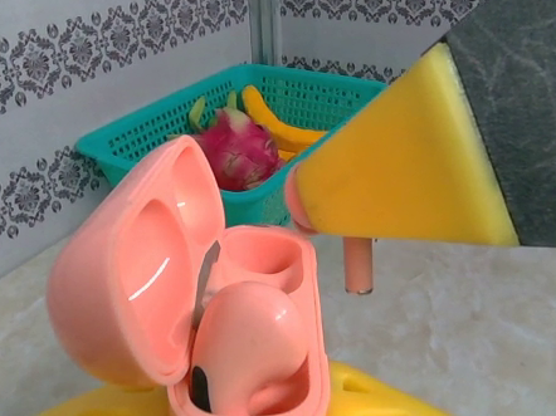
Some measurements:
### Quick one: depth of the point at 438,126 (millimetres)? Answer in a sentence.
The point at 438,126 sits 84 mm from the camera.

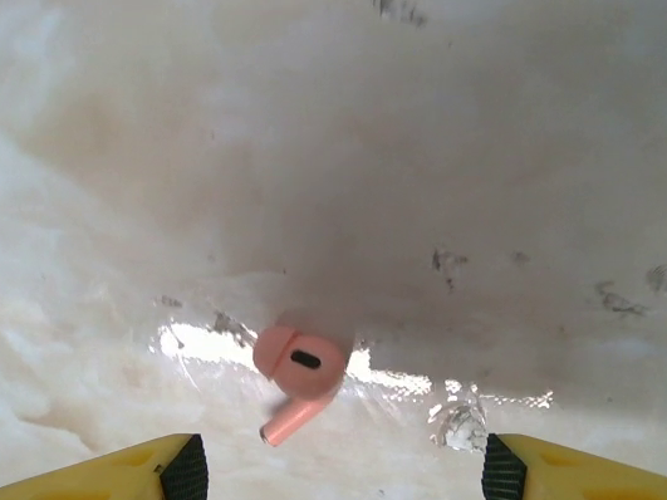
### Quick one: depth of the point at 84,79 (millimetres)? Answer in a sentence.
The point at 84,79 sits 116 mm from the camera.

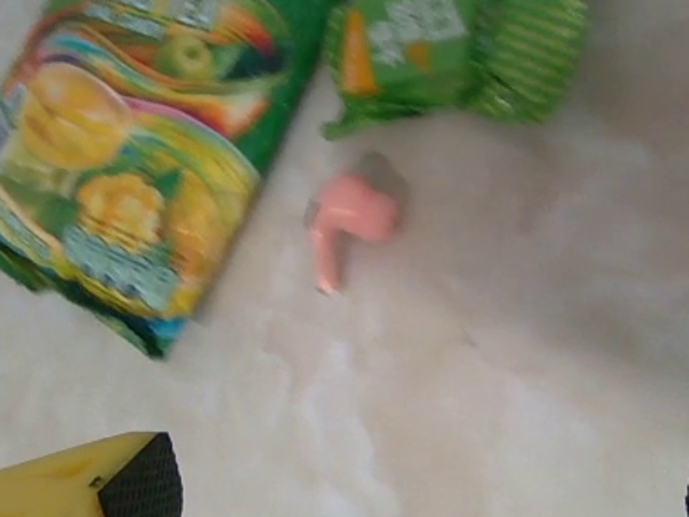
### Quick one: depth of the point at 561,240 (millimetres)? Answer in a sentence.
The point at 561,240 sits 165 mm from the camera.

